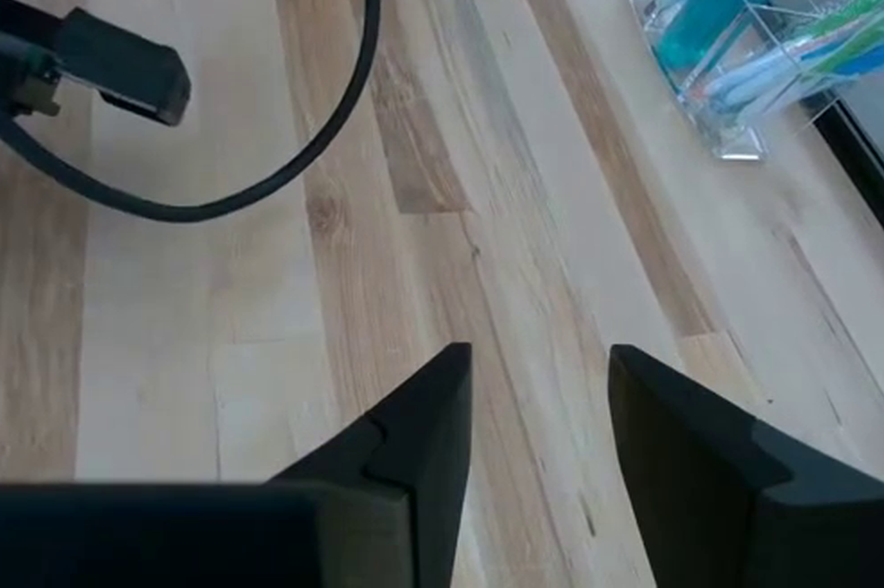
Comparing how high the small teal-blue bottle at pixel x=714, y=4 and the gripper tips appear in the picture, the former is higher.
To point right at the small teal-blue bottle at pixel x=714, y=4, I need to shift 14.0 cm right and 8.4 cm up.
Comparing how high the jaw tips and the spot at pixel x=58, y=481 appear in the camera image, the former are higher.
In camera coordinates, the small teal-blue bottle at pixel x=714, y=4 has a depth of 38.6 cm.
